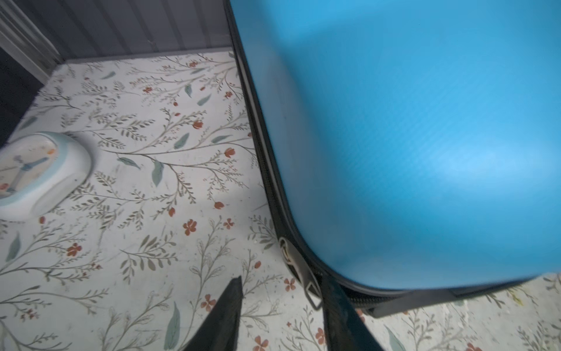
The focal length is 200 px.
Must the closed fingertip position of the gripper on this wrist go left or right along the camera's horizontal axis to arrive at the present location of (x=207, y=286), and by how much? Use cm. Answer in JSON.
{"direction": "left", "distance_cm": 7.5}

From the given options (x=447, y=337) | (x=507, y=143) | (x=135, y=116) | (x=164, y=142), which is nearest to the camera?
(x=507, y=143)

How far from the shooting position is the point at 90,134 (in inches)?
11.68

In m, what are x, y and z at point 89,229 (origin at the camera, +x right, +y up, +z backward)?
(-0.225, -0.059, -0.231)

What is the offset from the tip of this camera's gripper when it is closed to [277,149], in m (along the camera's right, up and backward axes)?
(-0.001, 0.065, -0.022)

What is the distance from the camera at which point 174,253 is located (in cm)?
21.8

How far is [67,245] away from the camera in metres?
0.223

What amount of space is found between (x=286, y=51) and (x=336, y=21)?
0.67 inches

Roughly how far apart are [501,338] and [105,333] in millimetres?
370

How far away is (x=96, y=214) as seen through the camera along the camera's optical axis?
0.239m

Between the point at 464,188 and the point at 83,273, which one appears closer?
the point at 464,188

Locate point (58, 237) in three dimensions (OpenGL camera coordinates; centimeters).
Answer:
(-25.7, -6.7, -22.7)

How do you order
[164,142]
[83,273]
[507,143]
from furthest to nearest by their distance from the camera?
[164,142] → [83,273] → [507,143]

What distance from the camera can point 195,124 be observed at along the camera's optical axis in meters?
0.305

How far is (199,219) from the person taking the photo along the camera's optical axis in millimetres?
235

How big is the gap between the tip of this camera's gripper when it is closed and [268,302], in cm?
12.3

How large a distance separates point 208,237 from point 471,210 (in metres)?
0.227

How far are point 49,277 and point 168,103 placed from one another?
250 mm

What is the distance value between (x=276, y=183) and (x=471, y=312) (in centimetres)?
23.3

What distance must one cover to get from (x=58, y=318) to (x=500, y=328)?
0.423m

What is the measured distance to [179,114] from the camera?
315mm

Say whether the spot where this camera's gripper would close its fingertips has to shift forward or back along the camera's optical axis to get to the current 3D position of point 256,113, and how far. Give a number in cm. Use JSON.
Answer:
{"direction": "forward", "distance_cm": 5.1}

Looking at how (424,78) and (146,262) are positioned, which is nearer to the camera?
(424,78)

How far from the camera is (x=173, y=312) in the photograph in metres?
0.193

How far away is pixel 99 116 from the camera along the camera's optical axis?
0.314 meters

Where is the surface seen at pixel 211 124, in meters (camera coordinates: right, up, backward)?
(-0.107, 0.074, -0.304)

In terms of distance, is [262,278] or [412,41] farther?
[262,278]
